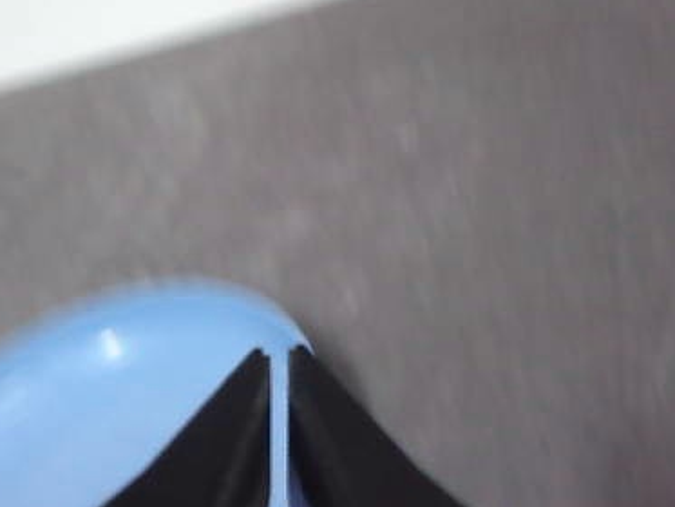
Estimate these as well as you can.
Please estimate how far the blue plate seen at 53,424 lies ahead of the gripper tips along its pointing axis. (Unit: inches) 7.5
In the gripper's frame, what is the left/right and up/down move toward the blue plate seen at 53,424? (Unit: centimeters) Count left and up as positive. 9.7, -15.8
